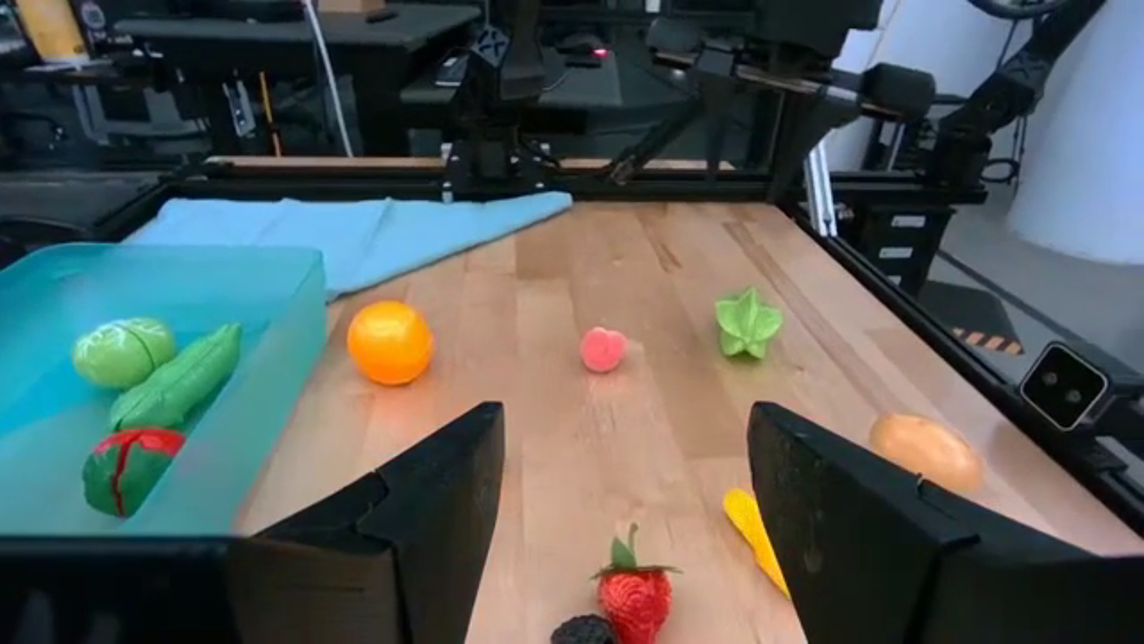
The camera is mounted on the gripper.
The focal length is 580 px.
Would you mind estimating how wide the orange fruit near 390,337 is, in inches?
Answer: Approximately 2.1 in.
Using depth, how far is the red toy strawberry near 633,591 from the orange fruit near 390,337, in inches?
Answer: Approximately 8.6 in.
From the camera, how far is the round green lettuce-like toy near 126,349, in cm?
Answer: Approximately 34.9 cm.
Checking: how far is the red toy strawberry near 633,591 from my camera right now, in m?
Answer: Approximately 0.242 m.
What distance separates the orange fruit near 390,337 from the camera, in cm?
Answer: Approximately 37.1 cm.
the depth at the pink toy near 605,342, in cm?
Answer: Approximately 40.6 cm.
